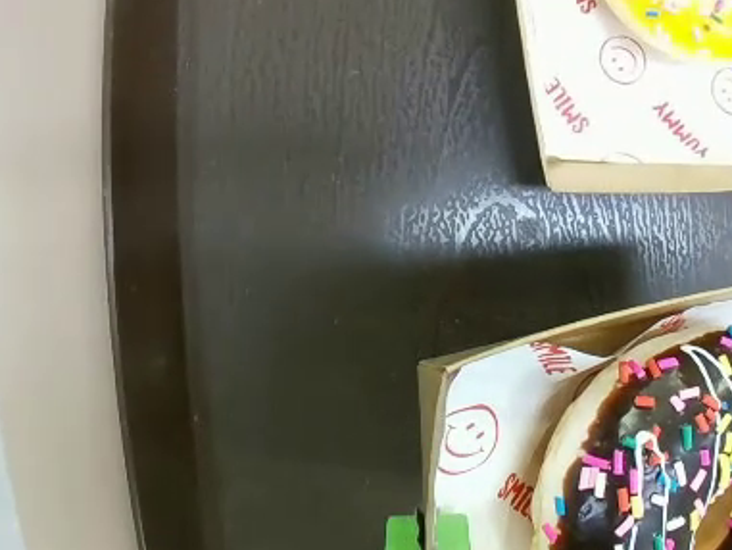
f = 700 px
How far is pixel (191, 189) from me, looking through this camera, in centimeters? About 24.3 cm.
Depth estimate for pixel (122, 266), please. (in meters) Approximately 0.226 m.
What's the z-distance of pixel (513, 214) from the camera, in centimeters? About 24.2 cm from the camera.
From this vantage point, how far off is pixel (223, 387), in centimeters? About 25.1 cm.
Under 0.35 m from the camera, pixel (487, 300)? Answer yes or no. Yes.
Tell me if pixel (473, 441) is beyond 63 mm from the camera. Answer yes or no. Yes.
